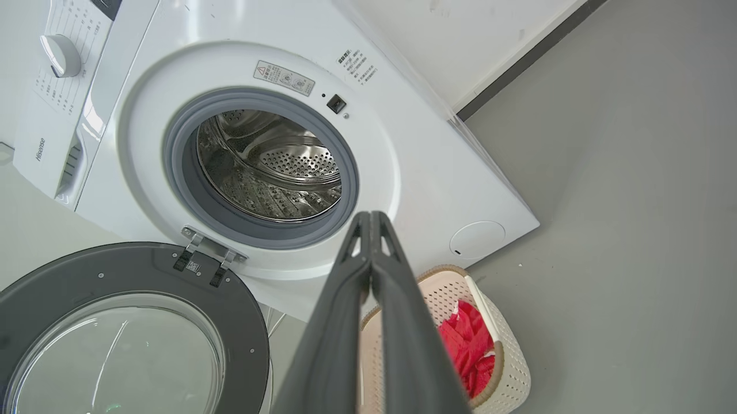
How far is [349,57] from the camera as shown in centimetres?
37.2

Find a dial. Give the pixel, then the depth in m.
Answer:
(60, 54), 0.364 m

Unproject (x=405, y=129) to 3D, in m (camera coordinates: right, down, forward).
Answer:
(0.061, -0.116, 0.435)

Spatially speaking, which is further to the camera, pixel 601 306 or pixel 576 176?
pixel 576 176

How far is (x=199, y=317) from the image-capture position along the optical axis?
0.539 m

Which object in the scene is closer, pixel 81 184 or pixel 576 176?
pixel 81 184

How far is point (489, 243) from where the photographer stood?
0.599 meters

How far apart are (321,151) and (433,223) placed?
0.482 metres

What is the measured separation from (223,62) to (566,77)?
2.828 feet

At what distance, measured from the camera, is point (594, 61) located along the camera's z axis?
2.390ft

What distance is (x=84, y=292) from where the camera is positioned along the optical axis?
1.484 ft

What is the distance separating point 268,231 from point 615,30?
1.036m

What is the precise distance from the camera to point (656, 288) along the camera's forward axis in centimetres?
40.6

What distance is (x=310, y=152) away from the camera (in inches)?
35.48

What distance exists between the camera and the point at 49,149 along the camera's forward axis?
460 mm

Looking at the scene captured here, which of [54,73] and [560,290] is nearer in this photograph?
[54,73]

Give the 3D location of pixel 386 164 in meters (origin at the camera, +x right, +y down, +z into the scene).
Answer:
(0.036, -0.070, 0.493)

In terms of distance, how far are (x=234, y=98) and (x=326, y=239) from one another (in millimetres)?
318
